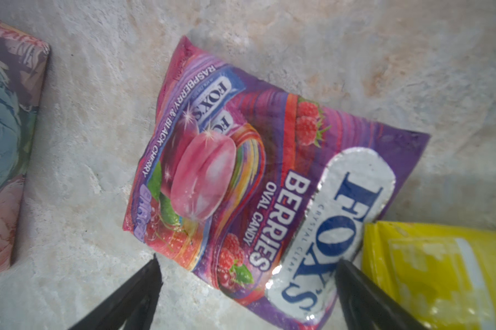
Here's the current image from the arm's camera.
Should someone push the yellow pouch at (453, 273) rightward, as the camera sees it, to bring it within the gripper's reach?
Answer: no
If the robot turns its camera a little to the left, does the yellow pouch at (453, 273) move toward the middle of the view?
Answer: no
